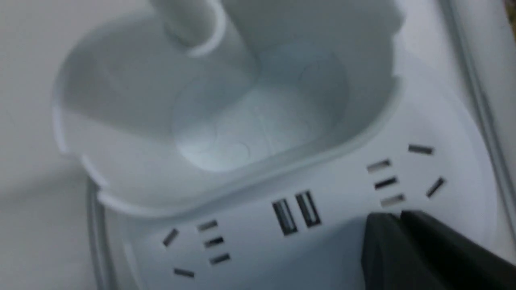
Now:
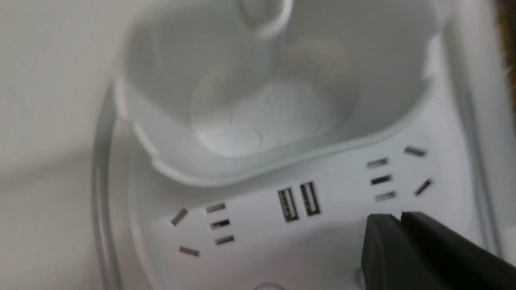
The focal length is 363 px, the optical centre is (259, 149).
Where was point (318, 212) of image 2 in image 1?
[319, 222]
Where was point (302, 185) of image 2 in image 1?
[298, 195]
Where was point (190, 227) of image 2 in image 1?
[182, 247]
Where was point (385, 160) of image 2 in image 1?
[388, 161]
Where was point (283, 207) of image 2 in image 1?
[280, 220]
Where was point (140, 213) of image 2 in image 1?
[130, 235]
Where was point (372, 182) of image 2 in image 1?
[376, 186]
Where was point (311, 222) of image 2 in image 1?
[312, 234]
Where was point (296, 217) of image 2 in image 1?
[295, 230]
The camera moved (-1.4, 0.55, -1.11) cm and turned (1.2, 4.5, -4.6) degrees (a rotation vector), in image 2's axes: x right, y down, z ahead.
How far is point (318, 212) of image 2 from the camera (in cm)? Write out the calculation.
Same point in image 1: (319, 222)
Lens distortion: small
Corrected for the turn = (319, 222) rotated by (-1.2, -4.5, 4.6) degrees = (284, 233)
Shift in x = 284 - 318 = -34 px
Pixels from centre = 284 - 259 = 25 px
Depth = (focal length · move right - pixels from centre · move ahead) / shift = (363 · (-1.4) - 25 · (-1.11)) / (-34) = (-508.2 - (-27.75)) / (-34) = -480.45 / (-34) = 14.1 cm
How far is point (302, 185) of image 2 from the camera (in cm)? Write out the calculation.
Same point in image 1: (298, 195)
Lens distortion: small
Corrected for the turn = (298, 195) rotated by (-1.2, -4.5, 4.6) degrees = (265, 204)
Shift in x = 265 - 302 = -37 px
Pixels from centre = 265 - 259 = 6 px
Depth = (focal length · move right - pixels from centre · move ahead) / shift = (363 · (-1.4) - 6 · (-1.11)) / (-37) = (-508.2 - (-6.66)) / (-37) = -501.54 / (-37) = 13.6 cm
